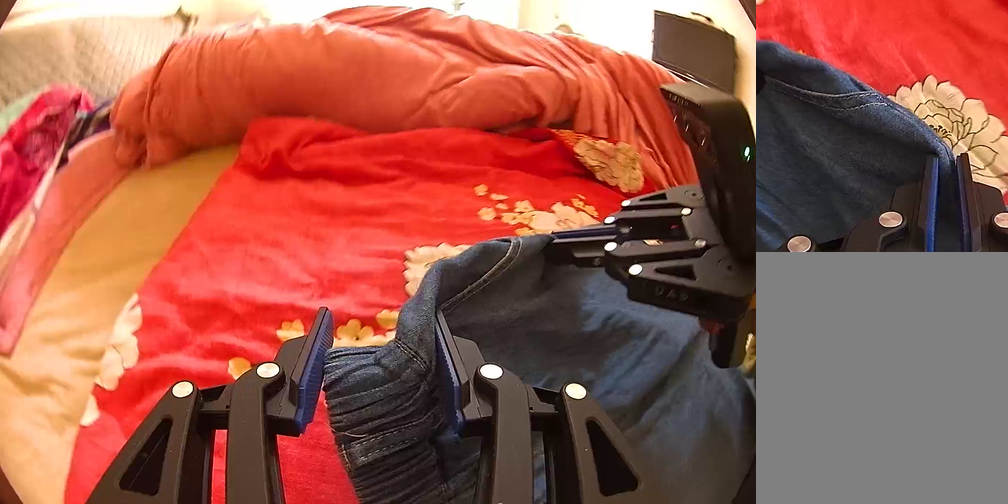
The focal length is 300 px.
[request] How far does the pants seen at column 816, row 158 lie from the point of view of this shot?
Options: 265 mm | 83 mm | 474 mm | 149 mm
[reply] 149 mm
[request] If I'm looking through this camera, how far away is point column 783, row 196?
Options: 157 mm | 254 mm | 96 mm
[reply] 157 mm
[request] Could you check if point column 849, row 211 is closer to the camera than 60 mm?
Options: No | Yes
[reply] No
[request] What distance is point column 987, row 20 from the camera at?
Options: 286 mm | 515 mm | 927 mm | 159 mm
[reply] 286 mm
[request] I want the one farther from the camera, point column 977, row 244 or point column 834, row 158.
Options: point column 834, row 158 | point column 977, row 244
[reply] point column 834, row 158
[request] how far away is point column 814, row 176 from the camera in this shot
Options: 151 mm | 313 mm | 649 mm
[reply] 151 mm
